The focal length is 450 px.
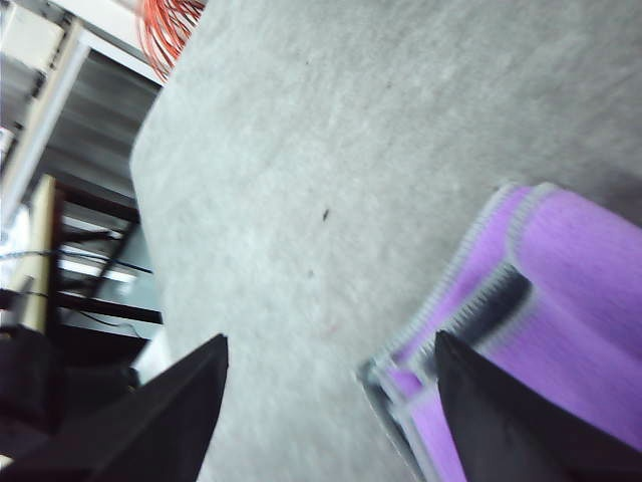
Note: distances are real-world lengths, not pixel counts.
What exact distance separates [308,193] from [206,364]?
0.202m

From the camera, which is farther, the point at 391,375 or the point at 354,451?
the point at 354,451

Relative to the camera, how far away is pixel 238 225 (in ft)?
1.162

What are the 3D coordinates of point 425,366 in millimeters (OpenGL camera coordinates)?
(37, -49, -176)

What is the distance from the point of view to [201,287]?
36.9cm

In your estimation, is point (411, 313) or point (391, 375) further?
point (411, 313)

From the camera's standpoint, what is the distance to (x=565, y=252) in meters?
0.139

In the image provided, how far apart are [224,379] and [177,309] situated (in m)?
0.288

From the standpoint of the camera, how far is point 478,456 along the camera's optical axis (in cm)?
9.6

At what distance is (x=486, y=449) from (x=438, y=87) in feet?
0.630

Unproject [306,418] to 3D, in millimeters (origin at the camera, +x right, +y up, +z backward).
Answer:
(-12, -94, -239)

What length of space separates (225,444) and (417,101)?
0.769ft

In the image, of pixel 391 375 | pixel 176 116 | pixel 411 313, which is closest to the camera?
pixel 391 375

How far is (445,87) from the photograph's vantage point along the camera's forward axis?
23.5cm

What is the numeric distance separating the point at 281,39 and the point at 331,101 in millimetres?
124

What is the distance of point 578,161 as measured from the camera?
174mm

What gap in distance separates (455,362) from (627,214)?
0.314ft

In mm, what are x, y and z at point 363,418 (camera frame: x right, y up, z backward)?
(16, -83, -212)

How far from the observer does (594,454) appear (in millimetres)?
70

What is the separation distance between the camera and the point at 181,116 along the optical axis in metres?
0.531

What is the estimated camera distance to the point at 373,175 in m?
0.256

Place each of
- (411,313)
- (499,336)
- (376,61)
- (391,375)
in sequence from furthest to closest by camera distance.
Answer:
1. (376,61)
2. (411,313)
3. (391,375)
4. (499,336)

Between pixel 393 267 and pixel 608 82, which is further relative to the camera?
pixel 393 267
